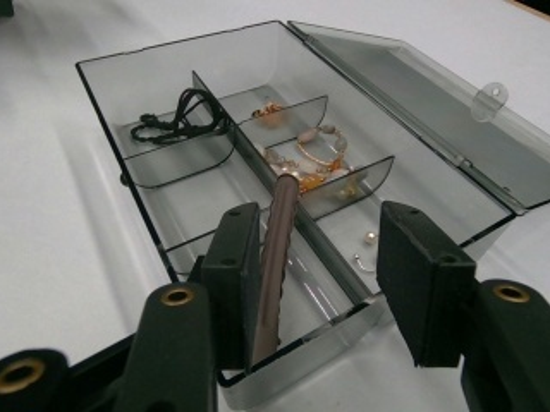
**Question:** dist the brown stick at (x=275, y=258) to point (x=153, y=213)?
**Answer:** 76 mm

**Question:** dist point (x=196, y=134) to point (x=423, y=230)?
**Answer:** 153 mm

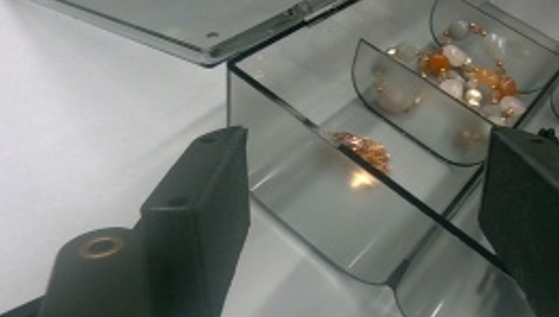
**Question:** dist point (x=435, y=200) to point (x=472, y=26)?
**Answer:** 83 mm

**Question:** dist point (x=367, y=136) to point (x=245, y=76)?
**Answer:** 66 mm

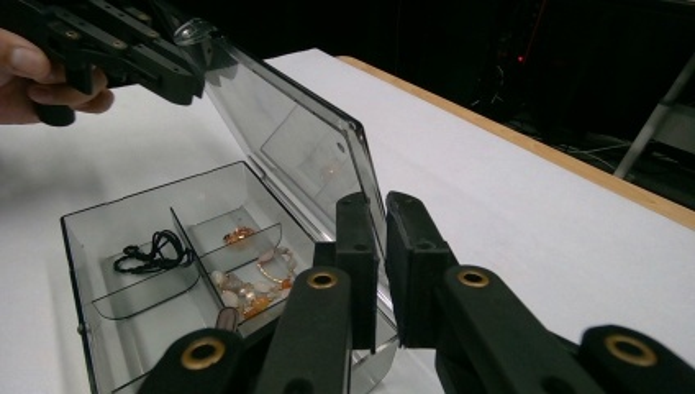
**Question:** dist point (x=294, y=232) to point (x=630, y=86)?
**Answer:** 1752 mm

**Question:** dist point (x=90, y=334) to point (x=264, y=181)?
**Answer:** 135 mm

